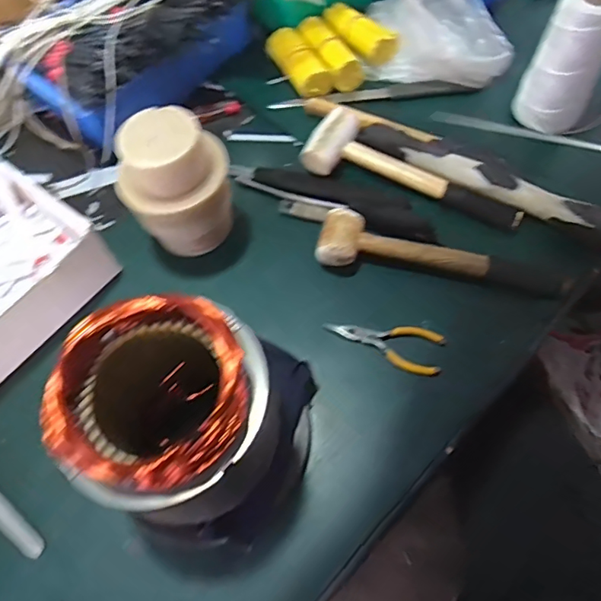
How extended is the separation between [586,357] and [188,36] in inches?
37.45

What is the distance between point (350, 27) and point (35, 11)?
422 mm

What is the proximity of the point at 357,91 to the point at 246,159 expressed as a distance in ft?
0.58

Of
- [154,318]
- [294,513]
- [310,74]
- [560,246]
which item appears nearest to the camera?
[154,318]

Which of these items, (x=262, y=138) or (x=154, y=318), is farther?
(x=262, y=138)

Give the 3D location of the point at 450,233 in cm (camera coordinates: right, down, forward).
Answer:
(17.5, -7.8, 60.3)

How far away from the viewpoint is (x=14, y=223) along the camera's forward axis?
611 millimetres

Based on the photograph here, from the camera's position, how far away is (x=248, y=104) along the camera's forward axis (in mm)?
729

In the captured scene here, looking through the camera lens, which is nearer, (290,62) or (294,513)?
(294,513)

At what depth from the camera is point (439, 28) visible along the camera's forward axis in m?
0.68

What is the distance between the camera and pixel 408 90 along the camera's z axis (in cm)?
71.4

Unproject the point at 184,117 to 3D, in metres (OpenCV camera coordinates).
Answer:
(-0.115, -0.181, 0.512)

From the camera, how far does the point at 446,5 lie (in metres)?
0.74

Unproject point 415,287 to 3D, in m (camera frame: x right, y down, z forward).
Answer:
(0.125, -0.014, 0.564)

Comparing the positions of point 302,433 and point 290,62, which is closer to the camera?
point 302,433

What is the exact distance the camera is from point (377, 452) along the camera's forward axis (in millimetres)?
506

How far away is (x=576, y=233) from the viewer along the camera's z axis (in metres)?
0.58

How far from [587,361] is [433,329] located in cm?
69.3

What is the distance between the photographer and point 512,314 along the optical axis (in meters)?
0.55

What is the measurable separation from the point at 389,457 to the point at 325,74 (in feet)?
1.65

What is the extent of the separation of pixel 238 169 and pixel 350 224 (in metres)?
0.19

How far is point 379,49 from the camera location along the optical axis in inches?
28.06

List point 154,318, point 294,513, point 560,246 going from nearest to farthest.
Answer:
point 154,318, point 294,513, point 560,246
